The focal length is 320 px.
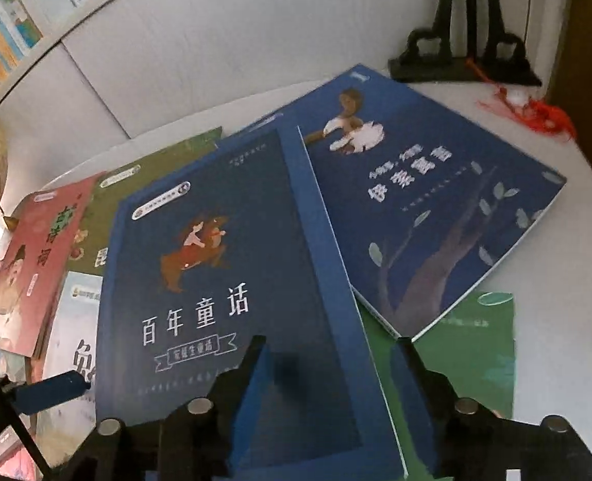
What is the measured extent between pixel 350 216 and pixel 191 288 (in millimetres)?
97

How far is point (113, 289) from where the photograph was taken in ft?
0.626

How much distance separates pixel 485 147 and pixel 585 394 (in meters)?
0.174

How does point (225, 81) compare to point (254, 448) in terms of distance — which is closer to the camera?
point (254, 448)

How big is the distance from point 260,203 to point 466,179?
4.97 inches

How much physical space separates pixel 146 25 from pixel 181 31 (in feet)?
0.130

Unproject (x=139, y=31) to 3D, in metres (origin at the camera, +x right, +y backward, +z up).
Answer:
(-0.163, -0.242, 0.212)

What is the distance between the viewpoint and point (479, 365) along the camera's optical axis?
11.5 cm

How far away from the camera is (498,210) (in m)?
0.157

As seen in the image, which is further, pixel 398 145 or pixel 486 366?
pixel 398 145

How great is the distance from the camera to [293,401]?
0.376ft

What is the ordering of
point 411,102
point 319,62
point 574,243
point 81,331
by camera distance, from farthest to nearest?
point 319,62 → point 411,102 → point 81,331 → point 574,243

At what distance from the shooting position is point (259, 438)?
0.365 ft

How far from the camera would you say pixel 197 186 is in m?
0.209

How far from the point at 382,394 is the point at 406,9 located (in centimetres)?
30.5

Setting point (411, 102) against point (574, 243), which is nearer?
point (574, 243)

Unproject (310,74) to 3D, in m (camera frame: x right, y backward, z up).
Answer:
(0.011, -0.298, 0.173)

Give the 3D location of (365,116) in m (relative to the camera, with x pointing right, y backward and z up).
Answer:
(0.053, -0.236, 0.100)

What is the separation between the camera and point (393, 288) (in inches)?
5.62

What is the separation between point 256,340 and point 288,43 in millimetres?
277

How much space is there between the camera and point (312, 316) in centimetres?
13.1

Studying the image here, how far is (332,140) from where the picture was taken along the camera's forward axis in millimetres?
228

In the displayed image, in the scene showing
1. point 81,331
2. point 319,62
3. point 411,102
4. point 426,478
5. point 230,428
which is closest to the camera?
point 230,428
